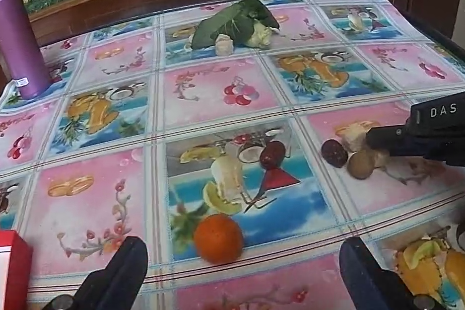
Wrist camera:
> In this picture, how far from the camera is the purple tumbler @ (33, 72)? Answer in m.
about 0.378 m
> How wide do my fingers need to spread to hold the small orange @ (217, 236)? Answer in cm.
about 3.0 cm
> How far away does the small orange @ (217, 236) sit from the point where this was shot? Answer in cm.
about 18.6 cm
